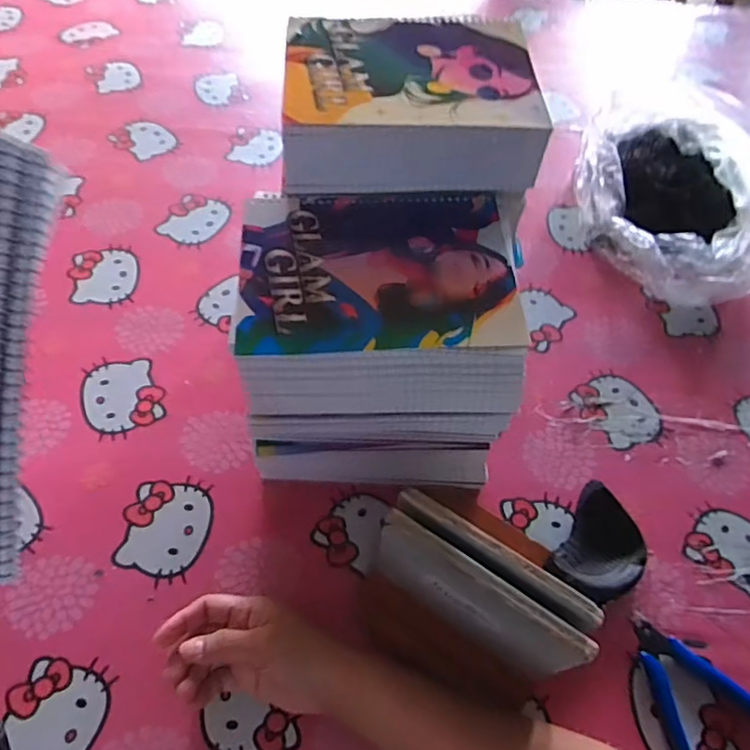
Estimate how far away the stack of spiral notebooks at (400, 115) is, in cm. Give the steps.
Endpoints: (283, 107), (546, 107)
True span ≈ 21.4 cm
Span in pixels = 546 − 283 = 263 px
Focal length ≈ 590 px
Distance = focal length × true span / span in pixels = 590 × 21.4 / 263 = 48.0 cm
